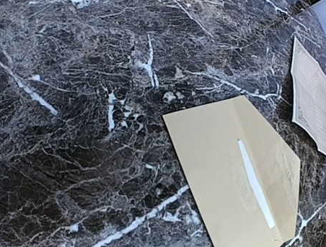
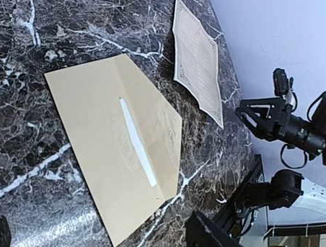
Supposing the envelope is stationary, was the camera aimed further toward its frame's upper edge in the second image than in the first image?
no

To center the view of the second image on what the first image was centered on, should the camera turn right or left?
left

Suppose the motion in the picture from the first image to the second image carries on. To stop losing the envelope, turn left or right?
left

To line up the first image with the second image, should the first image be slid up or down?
up

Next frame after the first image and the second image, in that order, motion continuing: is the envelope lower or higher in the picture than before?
higher

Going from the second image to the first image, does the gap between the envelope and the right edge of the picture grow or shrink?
shrink

